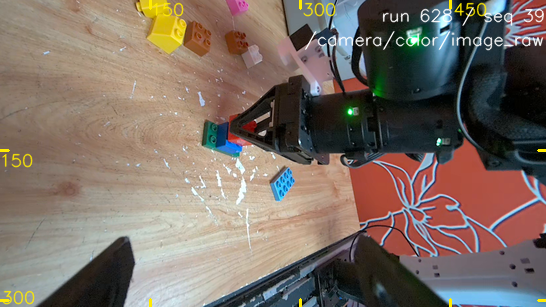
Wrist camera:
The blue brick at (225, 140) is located 21 cm from the end effector's fingertips.
